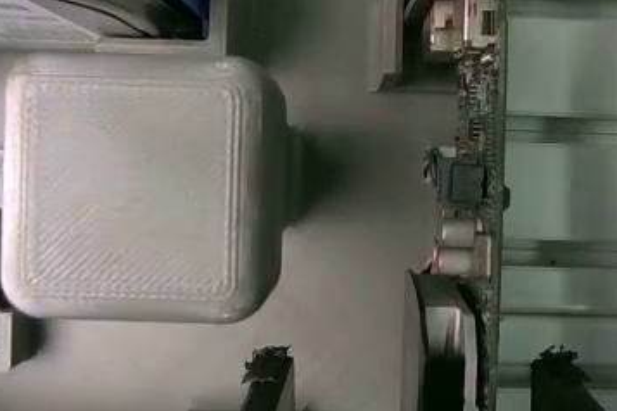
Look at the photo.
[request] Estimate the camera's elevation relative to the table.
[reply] 21.3cm
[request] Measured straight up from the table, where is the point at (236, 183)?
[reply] 14.2cm
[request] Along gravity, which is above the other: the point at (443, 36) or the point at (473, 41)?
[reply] the point at (473, 41)
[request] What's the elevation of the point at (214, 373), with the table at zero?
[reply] 0.0cm
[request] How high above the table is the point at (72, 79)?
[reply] 14.1cm
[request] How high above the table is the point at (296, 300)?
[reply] 0.0cm
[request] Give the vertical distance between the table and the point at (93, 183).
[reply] 14.2cm
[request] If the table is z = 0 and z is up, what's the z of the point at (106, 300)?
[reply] 14.1cm
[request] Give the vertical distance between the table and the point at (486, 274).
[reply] 8.0cm
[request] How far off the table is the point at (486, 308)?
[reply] 7.8cm
